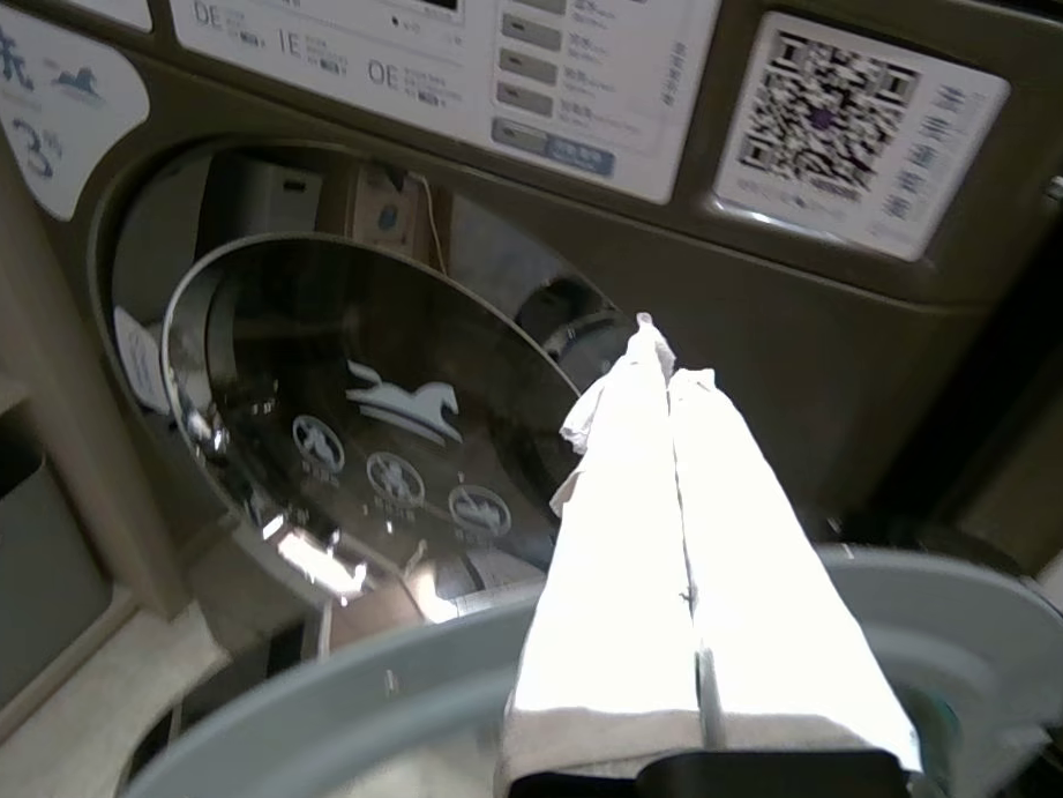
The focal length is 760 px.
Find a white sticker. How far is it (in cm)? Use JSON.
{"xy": [865, 117], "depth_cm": 32.8}
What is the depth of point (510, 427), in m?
0.548
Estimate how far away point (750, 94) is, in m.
0.332
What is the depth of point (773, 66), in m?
0.322
